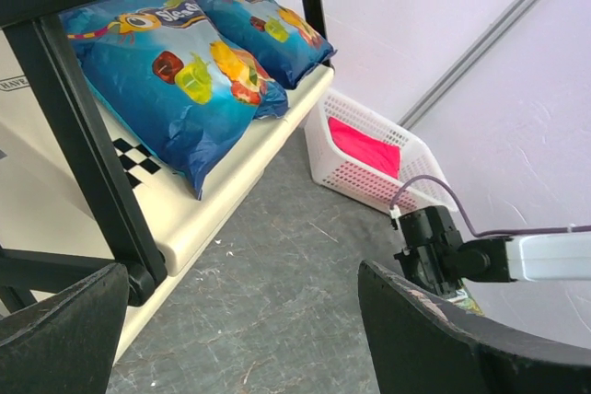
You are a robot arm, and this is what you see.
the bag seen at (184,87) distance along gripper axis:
17.5 centimeters
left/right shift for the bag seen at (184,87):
left by 4.1 centimeters
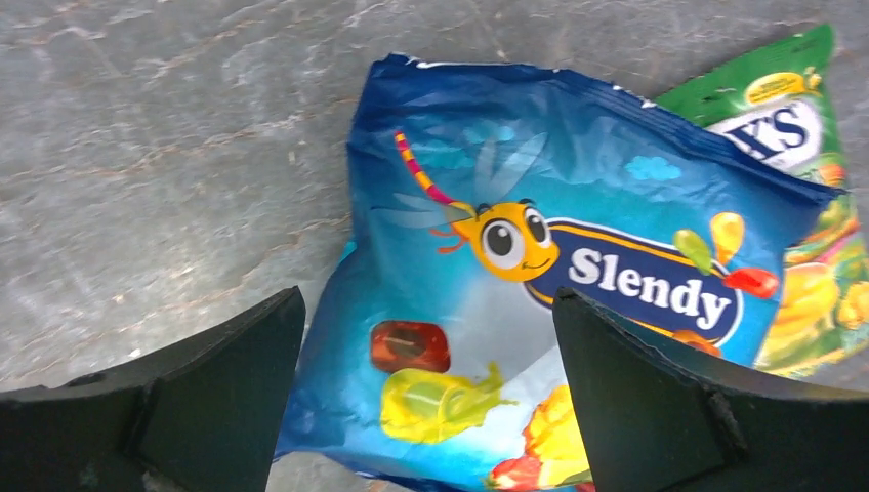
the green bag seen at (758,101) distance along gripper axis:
10.8 centimeters
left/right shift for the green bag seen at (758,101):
right by 16.0 centimeters
